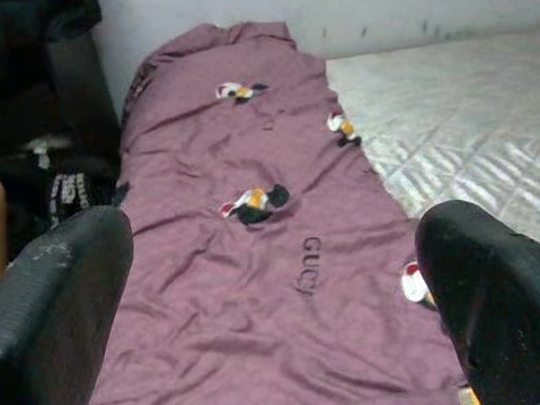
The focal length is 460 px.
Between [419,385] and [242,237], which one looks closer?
[419,385]

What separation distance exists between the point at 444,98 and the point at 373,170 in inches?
13.93

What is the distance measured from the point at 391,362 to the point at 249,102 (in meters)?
0.70

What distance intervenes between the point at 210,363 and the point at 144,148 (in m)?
0.55

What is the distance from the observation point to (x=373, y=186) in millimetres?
715

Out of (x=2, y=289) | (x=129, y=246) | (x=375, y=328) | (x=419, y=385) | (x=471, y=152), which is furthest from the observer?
(x=471, y=152)

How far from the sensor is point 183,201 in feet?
2.41

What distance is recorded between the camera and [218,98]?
1030 millimetres

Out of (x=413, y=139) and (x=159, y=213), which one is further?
(x=413, y=139)

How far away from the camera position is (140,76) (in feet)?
3.94

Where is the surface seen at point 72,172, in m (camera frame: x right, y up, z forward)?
(-0.438, 0.068, 1.003)

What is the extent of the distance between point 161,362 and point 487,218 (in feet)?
1.46

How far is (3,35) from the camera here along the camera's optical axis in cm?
83.5

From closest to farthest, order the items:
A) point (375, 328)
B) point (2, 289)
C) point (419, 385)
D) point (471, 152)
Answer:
point (2, 289) < point (419, 385) < point (375, 328) < point (471, 152)

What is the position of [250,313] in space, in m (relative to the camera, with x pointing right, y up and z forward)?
(-0.022, -0.126, 0.525)

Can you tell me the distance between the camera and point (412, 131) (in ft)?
2.93

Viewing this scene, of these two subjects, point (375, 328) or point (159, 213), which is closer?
point (375, 328)

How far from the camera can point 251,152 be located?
83.4 cm

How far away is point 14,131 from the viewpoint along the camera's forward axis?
96.0 centimetres

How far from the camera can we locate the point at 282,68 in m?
1.12

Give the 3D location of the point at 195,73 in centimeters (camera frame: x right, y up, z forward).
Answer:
(-17.9, 30.9, 109.8)

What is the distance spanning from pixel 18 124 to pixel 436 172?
2.749 feet

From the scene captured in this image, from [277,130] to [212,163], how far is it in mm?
150
